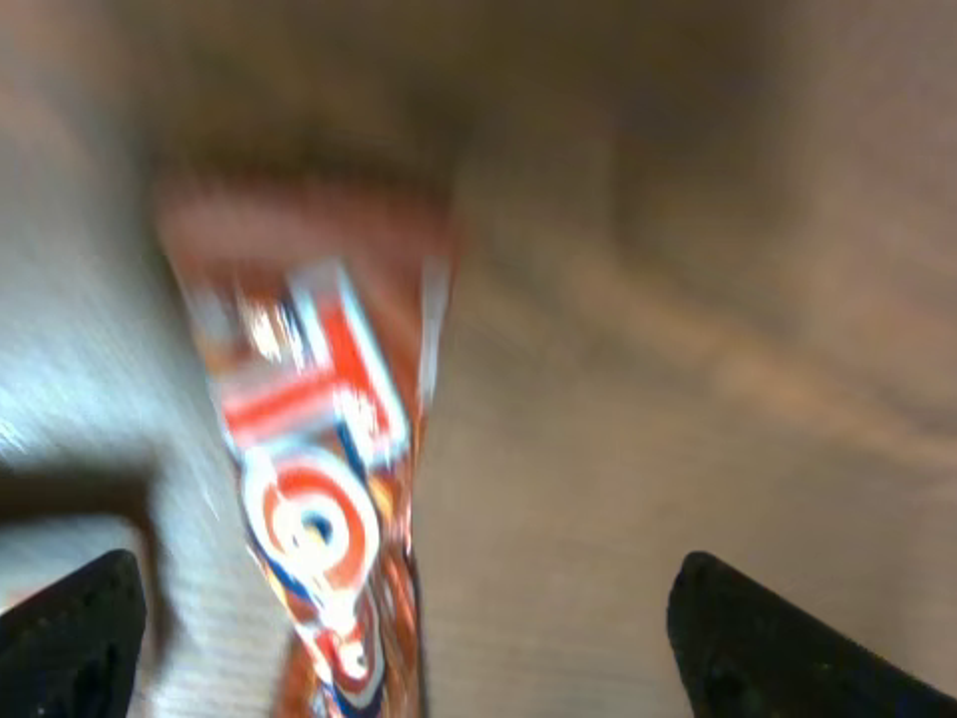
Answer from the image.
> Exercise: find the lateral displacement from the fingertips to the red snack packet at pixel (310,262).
Left: 1.7 cm
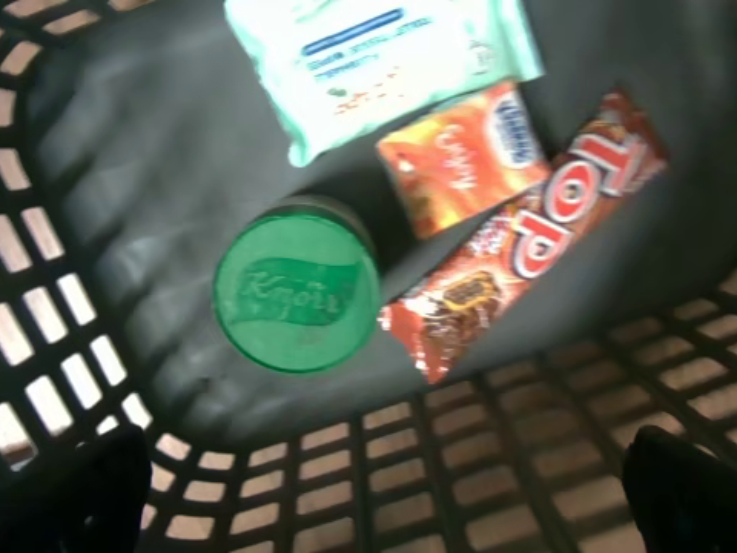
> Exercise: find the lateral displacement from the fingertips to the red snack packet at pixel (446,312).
Right: 3.5 cm
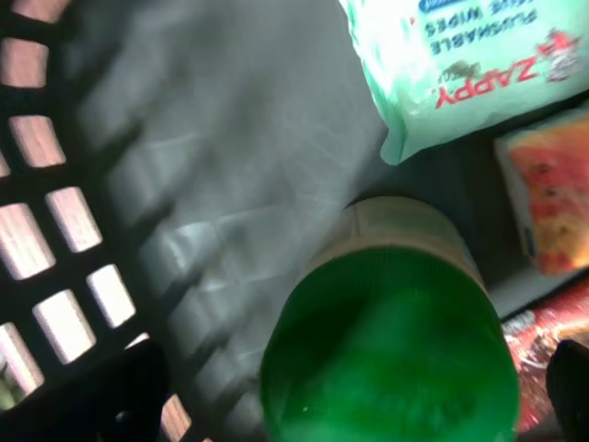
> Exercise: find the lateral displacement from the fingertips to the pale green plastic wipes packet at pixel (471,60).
Right: 3.8 cm
